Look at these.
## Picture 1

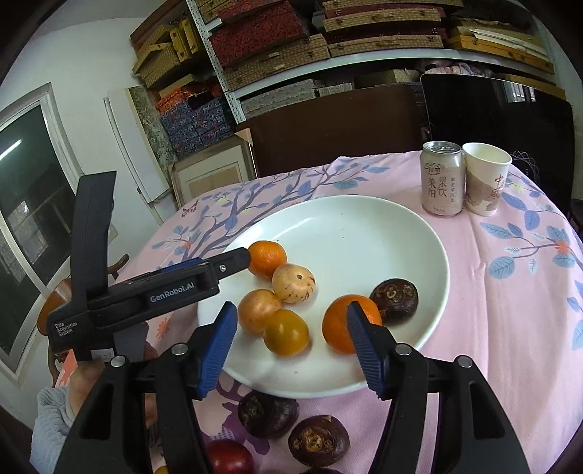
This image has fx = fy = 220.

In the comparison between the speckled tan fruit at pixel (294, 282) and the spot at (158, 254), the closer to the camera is the speckled tan fruit at pixel (294, 282).
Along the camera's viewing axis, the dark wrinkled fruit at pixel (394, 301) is 16.0 cm out.
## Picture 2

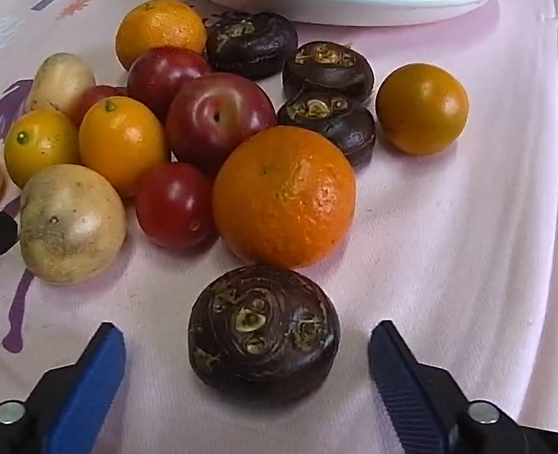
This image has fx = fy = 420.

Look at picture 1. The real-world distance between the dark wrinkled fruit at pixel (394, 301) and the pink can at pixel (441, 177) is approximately 17.4 cm.
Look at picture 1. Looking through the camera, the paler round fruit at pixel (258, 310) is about 19.2 cm away.
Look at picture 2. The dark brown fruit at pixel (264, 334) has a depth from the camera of 10.7 cm.
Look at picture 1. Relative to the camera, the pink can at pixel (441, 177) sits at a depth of 21.9 cm.
